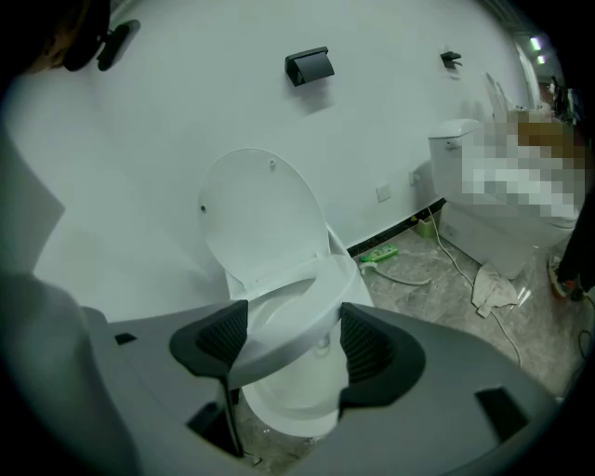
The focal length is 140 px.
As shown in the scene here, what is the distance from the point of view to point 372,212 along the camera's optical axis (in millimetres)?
769

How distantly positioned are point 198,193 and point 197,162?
337mm

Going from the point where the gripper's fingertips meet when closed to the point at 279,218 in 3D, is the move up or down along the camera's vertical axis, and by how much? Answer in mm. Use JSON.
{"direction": "up", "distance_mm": 99}

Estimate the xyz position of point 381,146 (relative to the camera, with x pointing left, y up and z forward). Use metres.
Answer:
(-0.434, 0.455, 0.583)

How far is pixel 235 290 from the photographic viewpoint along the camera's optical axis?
44.2 cm

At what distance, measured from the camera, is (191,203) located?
2.096 ft

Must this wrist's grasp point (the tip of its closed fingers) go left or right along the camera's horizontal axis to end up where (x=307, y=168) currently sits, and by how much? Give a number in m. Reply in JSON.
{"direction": "right", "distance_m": 0.056}

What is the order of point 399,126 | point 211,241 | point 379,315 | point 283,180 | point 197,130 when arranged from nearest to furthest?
point 379,315, point 283,180, point 211,241, point 197,130, point 399,126

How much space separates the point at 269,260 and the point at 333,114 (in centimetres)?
67.4

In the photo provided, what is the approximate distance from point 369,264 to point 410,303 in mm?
311

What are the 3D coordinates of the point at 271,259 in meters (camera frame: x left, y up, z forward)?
(0.079, -0.079, 0.437)

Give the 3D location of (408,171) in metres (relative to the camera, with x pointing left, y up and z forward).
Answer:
(-0.658, 0.375, 0.654)

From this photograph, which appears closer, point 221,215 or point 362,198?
point 221,215

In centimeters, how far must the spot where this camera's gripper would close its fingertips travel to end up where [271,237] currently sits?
31.9

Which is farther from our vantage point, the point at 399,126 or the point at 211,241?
the point at 399,126

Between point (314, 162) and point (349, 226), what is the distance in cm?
41.5

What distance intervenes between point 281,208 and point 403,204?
0.834 metres

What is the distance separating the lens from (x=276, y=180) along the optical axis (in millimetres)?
357

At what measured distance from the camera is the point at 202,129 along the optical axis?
0.471 meters

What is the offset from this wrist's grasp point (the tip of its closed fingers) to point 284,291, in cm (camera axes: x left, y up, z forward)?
(3.1, -11.6, 29.3)

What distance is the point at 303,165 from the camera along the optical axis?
0.611m

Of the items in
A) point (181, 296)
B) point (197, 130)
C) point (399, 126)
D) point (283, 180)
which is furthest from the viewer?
point (181, 296)

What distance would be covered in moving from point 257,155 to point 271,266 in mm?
331

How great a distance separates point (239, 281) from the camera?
46.1 cm

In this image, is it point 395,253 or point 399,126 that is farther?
point 395,253

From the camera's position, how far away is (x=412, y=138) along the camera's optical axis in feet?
1.829

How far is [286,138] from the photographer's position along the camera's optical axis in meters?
0.546
